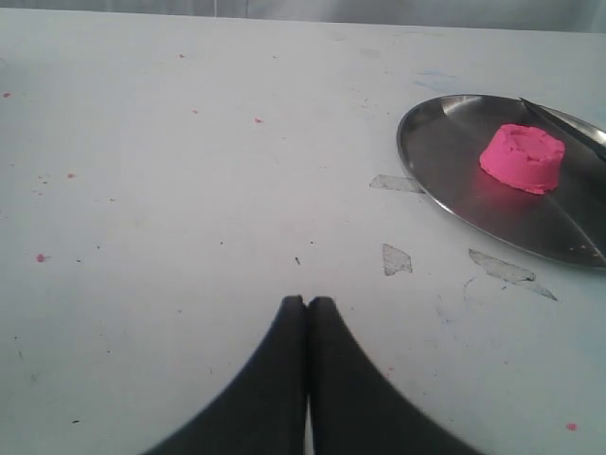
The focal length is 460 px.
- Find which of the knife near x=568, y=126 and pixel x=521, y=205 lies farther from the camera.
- the knife near x=568, y=126
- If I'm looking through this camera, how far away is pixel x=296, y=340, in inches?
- roughly 3.6 inches
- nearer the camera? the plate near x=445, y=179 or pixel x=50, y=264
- pixel x=50, y=264
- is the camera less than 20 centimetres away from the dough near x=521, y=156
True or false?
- false
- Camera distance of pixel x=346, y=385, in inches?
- roughly 3.0 inches
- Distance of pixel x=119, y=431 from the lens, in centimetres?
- roughly 21.3 centimetres
